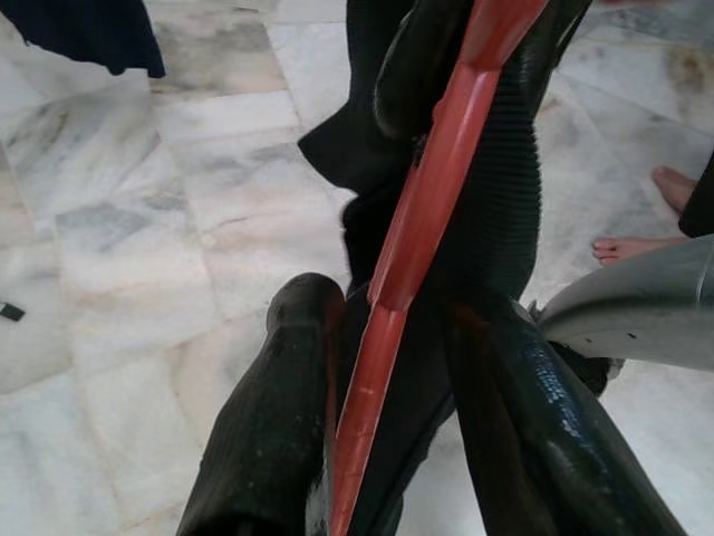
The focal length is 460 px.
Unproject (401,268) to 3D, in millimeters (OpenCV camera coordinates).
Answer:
(8, 0, 94)

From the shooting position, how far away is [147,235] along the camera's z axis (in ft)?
2.985

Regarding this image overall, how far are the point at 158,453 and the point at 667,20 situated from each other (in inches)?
59.43

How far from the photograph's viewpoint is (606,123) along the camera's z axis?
1022 millimetres

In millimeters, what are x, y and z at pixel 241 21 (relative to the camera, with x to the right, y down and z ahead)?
(-314, -630, 1149)

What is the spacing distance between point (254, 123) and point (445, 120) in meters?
1.024

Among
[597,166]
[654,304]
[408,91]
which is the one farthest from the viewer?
[597,166]

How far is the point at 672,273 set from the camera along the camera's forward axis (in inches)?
12.51

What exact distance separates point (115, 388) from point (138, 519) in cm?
21.9

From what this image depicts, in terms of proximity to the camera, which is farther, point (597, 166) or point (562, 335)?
point (597, 166)

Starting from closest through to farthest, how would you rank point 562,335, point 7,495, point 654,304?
1. point 654,304
2. point 562,335
3. point 7,495

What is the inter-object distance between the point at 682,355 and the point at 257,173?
0.828m

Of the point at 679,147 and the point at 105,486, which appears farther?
the point at 679,147

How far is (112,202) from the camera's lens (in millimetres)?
937

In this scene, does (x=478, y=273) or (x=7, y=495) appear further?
(x=7, y=495)

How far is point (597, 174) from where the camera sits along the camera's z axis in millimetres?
968

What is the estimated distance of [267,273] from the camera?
0.880m

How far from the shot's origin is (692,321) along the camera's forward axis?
30.4 cm

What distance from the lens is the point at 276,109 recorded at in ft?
3.397

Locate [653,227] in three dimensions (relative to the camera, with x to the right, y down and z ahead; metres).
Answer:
(0.588, -0.085, 0.925)

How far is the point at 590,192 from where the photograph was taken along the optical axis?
37.48 inches

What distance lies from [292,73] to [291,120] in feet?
0.469

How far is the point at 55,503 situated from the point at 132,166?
2.111 ft
